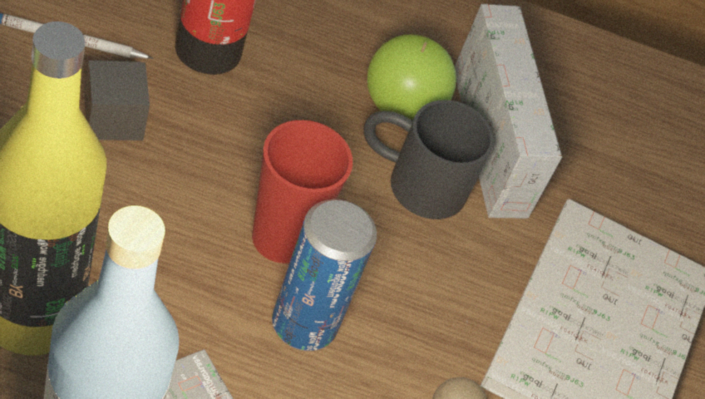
Q1. What's the front-to-back distance from the can near [323, 273] to the box near [508, 110], relative to the camera?
A1. 16.8 cm

Q2. How far away from the viewer does the block near [117, 100] sit?
A2. 115.8 cm

Q3. Tell me how far into the scene the pen near [89, 40] sits, measured from the camera.
A3. 123.9 cm

Q4. What depth would a depth sensor at the camera report for the point at [408, 33]?
A4. 134.4 cm

